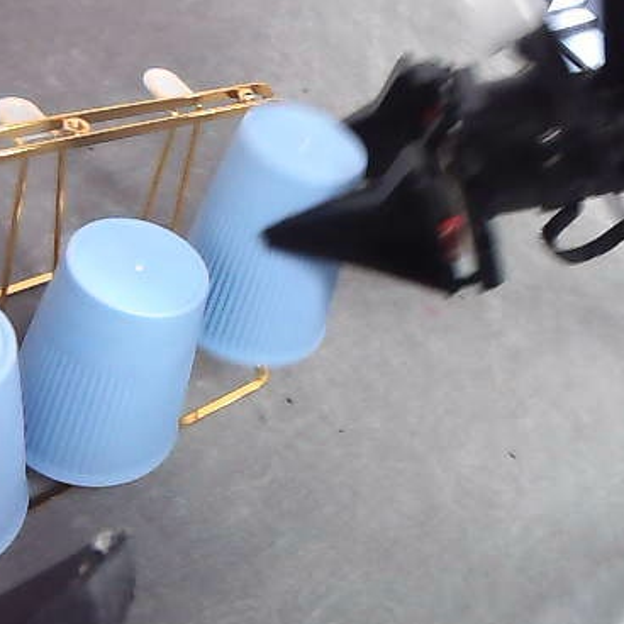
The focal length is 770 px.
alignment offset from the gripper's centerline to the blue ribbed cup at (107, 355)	left by 12.7 cm and down by 3.5 cm
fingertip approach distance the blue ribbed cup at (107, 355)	18.9 cm
